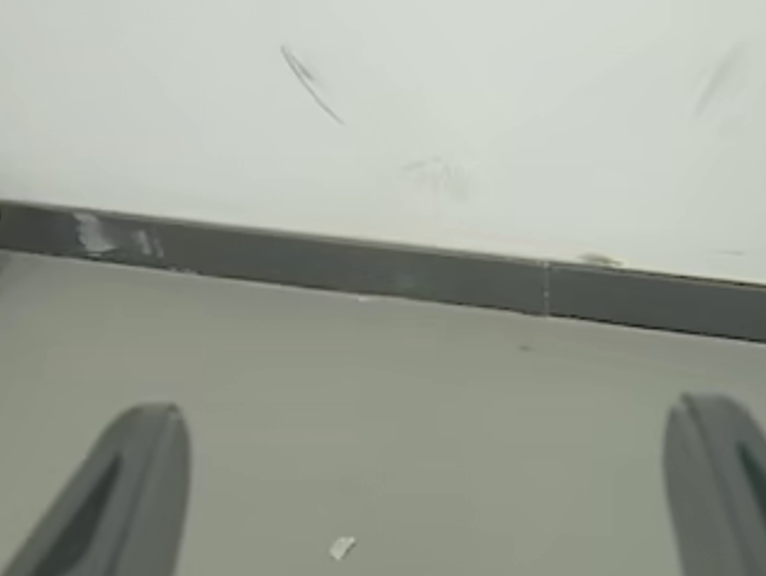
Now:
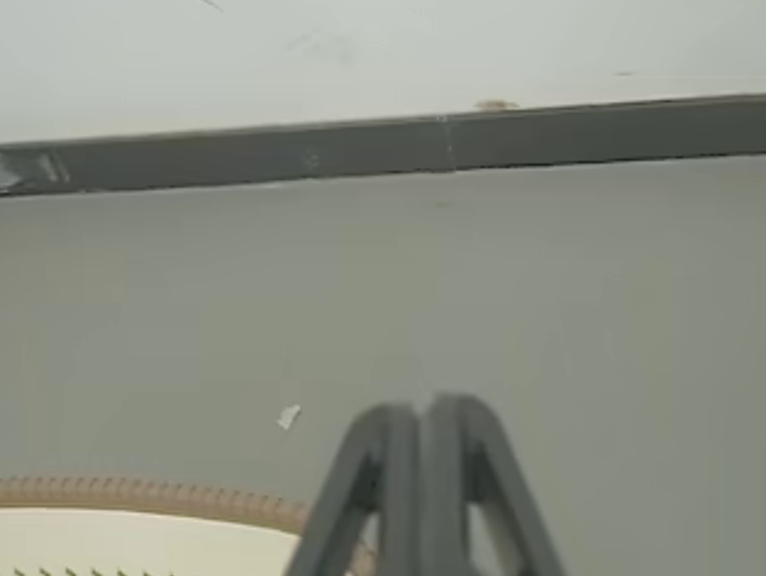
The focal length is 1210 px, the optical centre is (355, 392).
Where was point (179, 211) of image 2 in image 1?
[266, 308]
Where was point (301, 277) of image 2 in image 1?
[378, 400]
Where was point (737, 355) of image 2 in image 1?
out of view
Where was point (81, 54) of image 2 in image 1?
[197, 142]
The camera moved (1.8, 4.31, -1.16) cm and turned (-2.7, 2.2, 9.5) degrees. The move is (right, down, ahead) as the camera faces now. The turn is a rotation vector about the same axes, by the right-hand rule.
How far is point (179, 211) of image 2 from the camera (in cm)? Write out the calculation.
Same point in image 1: (266, 308)
Lens distortion: small
With the camera's turn undone = (266, 308) rotated by (2.7, -2.2, -9.5) degrees = (201, 270)
Disparity in y = 270 - 211 = 59 px
Pixels from centre = 270 - 392 = -122 px
Depth = (focal length × move down - pixels from centre × move ahead) / disparity = (1210 × 4.31 - (-122) × (-1.16)) / 59 = (5215.1 - 141.52) / 59 = 5073.58 / 59 = 86.0 cm
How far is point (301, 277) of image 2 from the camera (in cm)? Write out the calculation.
Same point in image 1: (378, 400)
Lens distortion: small
With the camera's turn undone = (378, 400) rotated by (2.7, -2.2, -9.5) degrees = (328, 343)
Disparity in y = 343 - 277 = 66 px
Pixels from centre = 343 - 392 = -49 px
Depth = (focal length × move down - pixels from centre × move ahead) / disparity = (1210 × 4.31 - (-49) × (-1.16)) / 66 = (5215.1 - 56.84) / 66 = 5158.26 / 66 = 78.2 cm
